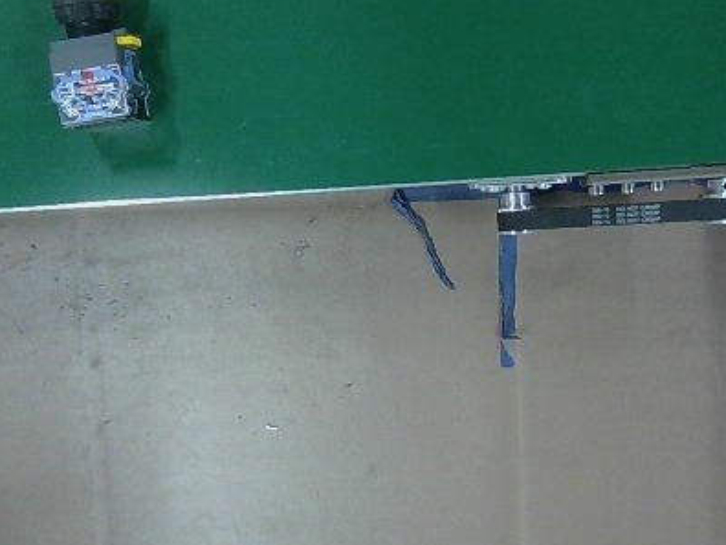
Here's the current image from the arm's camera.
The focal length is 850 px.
Estimate how far the spot at pixel (354, 413) lies from the spot at pixel (189, 63) in the physical scene.
1: 0.215m
2: 0.122m
Answer:
1: 0.215m
How far apart, point to point, are the spot at pixel (417, 114) and the spot at pixel (503, 540)?
1: 0.254m
2: 0.537m
Answer:
1: 0.254m
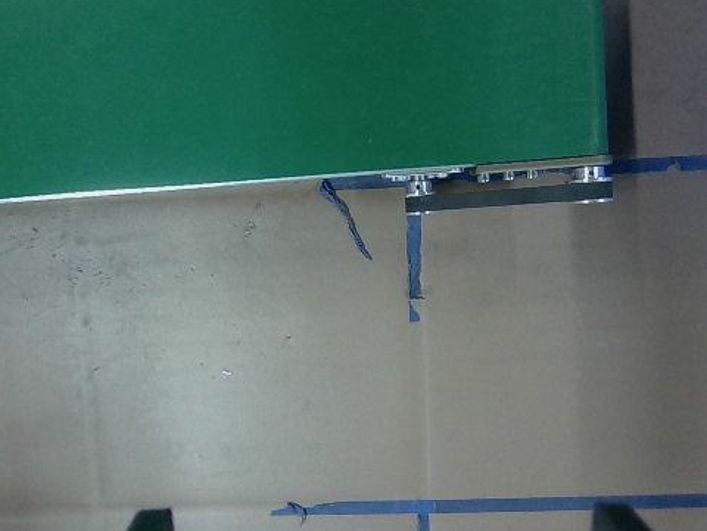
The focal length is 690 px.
Estimate how far the spot at pixel (178, 261) lies from the spot at pixel (357, 44) in the physical scene.
1: 0.540m
2: 0.331m
3: 0.882m
4: 0.203m
Answer:
4: 0.203m
How far apart, point to point, are the spot at pixel (259, 136) and the spot at pixel (701, 219)?
1: 0.307m
2: 0.206m
Answer:
1: 0.307m
